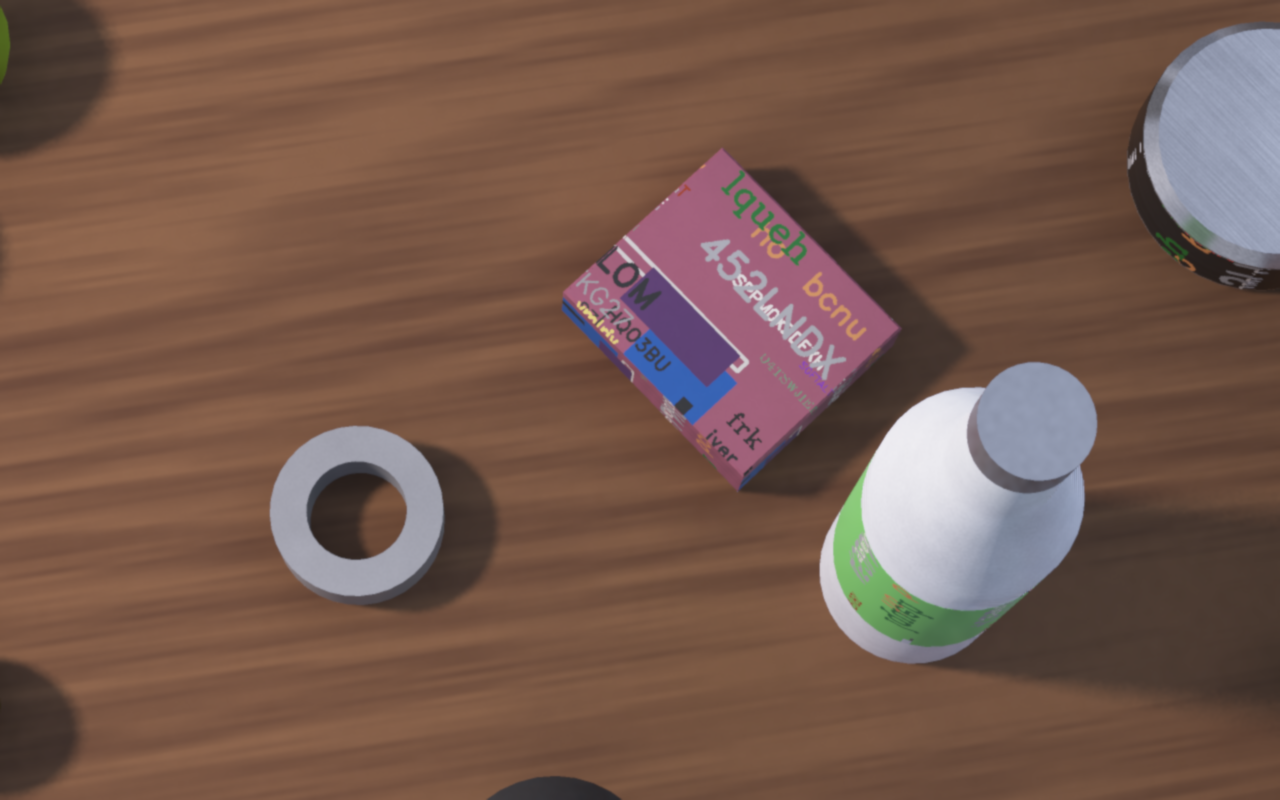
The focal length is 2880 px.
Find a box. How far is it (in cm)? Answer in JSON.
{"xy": [729, 318], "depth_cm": 92.8}
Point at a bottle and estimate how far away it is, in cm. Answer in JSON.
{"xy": [960, 513], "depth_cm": 76.5}
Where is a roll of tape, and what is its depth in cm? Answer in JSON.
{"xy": [330, 466], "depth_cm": 91.8}
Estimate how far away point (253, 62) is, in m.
0.967
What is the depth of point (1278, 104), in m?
0.942
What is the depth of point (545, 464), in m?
0.941
